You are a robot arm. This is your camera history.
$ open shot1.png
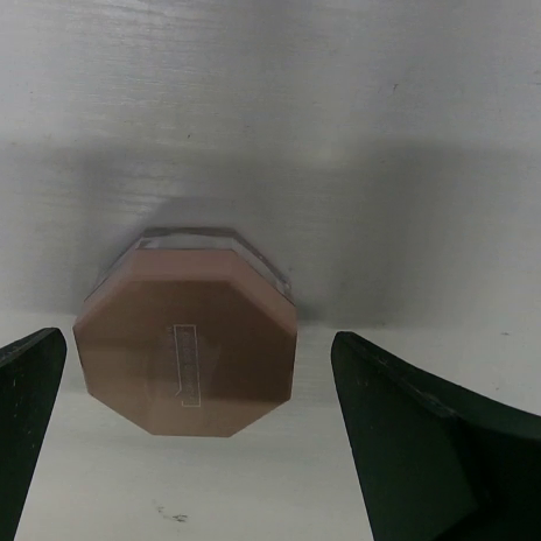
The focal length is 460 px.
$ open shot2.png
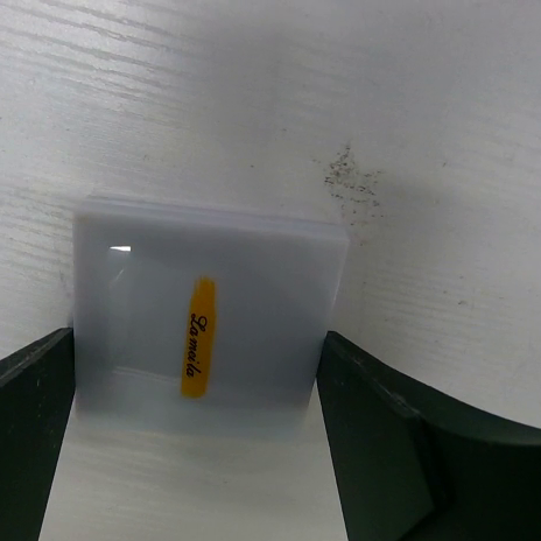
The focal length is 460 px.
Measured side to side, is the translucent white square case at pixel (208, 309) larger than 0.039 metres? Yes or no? yes
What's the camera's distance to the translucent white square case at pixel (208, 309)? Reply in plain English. Depth: 0.132 metres.
